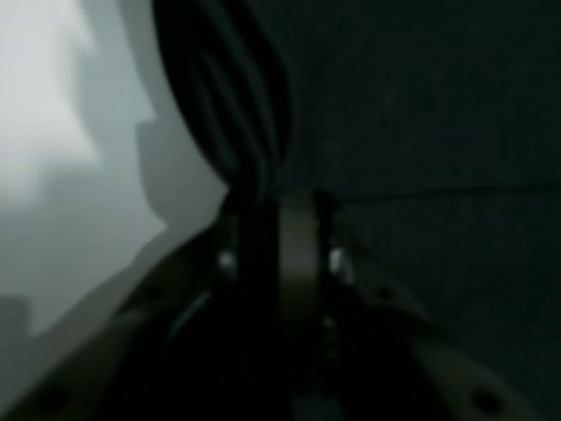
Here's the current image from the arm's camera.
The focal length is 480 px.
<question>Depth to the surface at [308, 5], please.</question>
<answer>131 mm.</answer>
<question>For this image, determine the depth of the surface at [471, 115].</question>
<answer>139 mm.</answer>
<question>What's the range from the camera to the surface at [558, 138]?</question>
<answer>143 mm.</answer>
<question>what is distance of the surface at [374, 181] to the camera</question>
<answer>135 mm.</answer>
